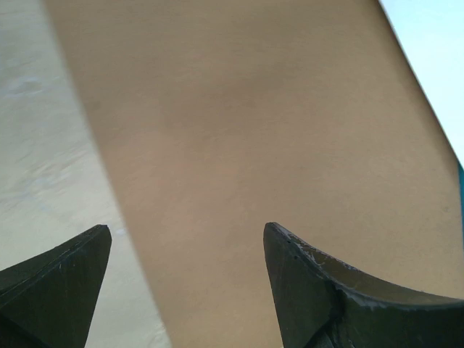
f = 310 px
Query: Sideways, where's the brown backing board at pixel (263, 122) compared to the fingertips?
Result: About 0.060 m to the right, I think.
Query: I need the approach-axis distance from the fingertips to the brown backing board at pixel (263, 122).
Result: It's 0.133 m.
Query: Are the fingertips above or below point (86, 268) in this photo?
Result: In the photo, the fingertips are above point (86, 268).
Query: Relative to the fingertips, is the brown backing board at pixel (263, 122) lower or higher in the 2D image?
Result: The brown backing board at pixel (263, 122) is higher in the 2D image.
